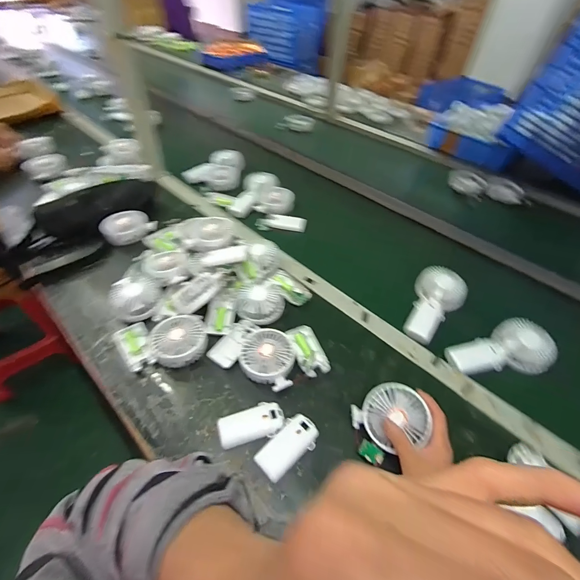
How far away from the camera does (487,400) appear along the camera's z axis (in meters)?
0.52

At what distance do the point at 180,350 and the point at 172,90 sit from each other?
171.3 centimetres

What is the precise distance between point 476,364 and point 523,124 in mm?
904

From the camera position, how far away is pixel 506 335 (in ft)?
1.96

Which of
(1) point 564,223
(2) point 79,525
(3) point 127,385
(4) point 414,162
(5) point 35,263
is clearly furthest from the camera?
(1) point 564,223

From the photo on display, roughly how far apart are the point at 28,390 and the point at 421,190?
1777 millimetres

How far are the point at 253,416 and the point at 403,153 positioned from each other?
1.05m

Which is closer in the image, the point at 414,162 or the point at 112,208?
the point at 112,208

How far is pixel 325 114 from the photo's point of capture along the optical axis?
4.563ft

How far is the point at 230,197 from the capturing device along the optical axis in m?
0.97

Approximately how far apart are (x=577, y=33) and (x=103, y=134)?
5.901ft

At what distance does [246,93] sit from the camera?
1.53 meters

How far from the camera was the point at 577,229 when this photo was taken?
1.49 m

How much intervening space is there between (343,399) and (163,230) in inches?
22.28

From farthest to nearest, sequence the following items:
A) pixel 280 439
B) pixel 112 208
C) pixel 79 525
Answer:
pixel 112 208 → pixel 280 439 → pixel 79 525

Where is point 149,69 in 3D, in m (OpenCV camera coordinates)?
(-0.689, -1.079, 1.556)

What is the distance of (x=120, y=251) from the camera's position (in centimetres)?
77.5

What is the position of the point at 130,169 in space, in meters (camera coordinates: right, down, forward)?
(-0.479, -0.361, 0.956)

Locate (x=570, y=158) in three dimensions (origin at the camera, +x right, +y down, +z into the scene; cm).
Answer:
(85.0, -40.0, 96.4)

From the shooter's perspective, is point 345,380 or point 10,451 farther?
point 10,451

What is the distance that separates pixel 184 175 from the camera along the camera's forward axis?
0.97 meters

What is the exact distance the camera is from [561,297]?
73.2 cm

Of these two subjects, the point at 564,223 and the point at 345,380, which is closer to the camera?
the point at 345,380
